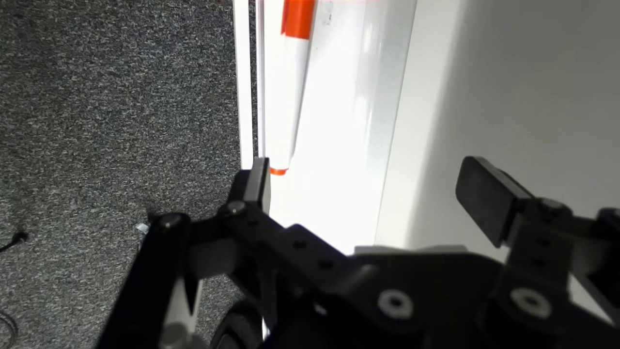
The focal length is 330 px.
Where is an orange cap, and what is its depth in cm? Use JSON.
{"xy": [298, 32], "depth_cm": 20.1}
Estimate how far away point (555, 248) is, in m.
0.093
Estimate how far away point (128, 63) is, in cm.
75.4
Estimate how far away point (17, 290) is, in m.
0.890
